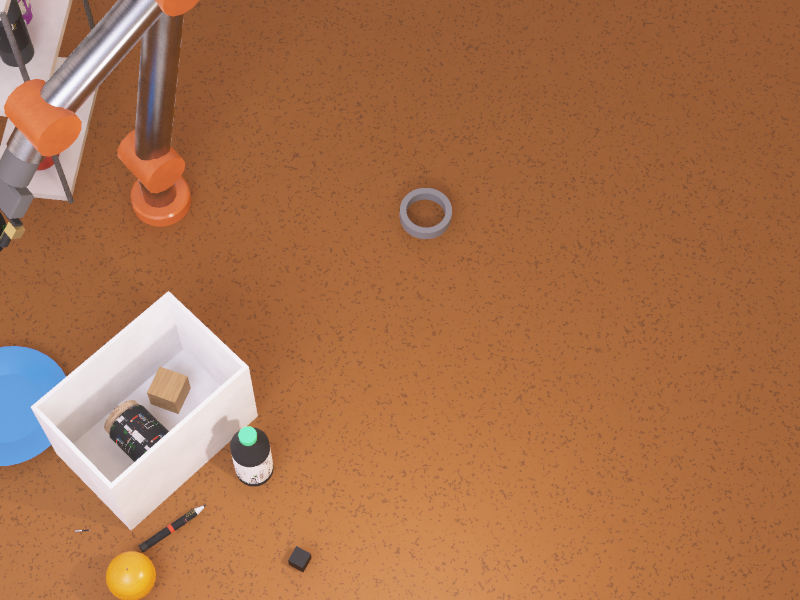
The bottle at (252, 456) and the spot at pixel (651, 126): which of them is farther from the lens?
I think the spot at pixel (651, 126).
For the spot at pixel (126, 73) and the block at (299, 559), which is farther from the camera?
That would be the spot at pixel (126, 73).
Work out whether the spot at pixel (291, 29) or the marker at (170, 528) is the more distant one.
My answer is the spot at pixel (291, 29).
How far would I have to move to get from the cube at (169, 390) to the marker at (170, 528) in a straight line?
Roughly 24 centimeters.
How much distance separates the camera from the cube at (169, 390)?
It's 254 centimeters away.
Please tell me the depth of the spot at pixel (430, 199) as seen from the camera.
The depth is 279 centimeters.
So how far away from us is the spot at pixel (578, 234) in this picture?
277 centimeters, roughly.
